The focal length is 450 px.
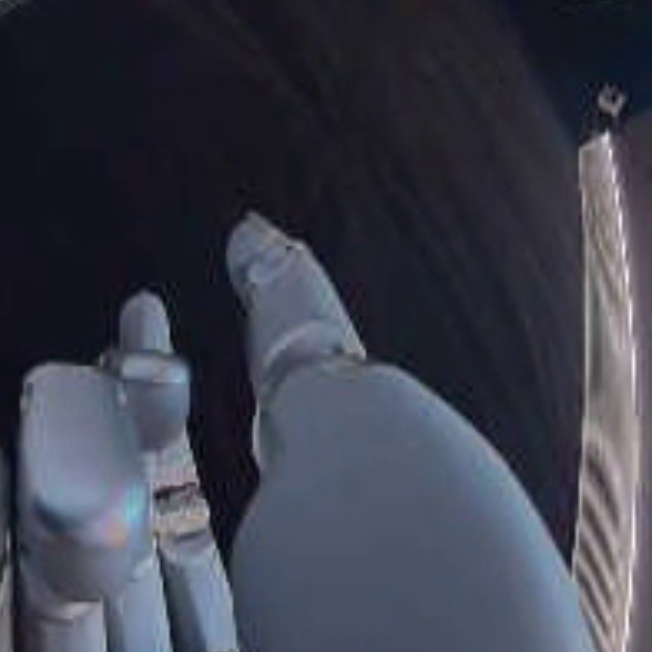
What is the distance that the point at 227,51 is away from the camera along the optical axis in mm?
802

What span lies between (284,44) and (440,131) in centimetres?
57.5

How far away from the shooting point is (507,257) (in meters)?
1.41

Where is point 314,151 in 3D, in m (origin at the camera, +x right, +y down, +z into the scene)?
(-0.018, -0.284, 0.895)

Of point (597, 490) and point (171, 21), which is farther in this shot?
point (597, 490)

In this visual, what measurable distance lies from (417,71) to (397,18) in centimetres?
17.0

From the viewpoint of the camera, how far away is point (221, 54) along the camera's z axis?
0.79 metres

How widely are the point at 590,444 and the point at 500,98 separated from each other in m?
1.16

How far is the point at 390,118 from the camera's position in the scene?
113.2cm

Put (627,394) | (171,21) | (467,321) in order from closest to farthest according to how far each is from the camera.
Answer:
(171,21)
(467,321)
(627,394)

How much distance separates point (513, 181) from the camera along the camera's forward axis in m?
1.62

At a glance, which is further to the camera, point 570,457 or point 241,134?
point 570,457

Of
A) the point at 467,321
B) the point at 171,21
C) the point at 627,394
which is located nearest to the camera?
the point at 171,21

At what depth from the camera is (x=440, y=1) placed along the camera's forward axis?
167.3 centimetres

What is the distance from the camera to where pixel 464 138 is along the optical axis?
55.56 inches

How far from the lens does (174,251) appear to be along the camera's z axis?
24.82 inches

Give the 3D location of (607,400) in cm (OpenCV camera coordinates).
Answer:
(117.3, 20.4, 167.8)

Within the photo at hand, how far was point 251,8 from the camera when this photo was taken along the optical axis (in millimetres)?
883

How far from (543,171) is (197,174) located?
179.7 centimetres

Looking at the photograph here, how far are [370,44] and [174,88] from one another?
2.212ft

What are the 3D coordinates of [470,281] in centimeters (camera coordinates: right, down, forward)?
(39.4, -10.4, 120.6)

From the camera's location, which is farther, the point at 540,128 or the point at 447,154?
the point at 540,128

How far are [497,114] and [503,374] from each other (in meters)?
0.93
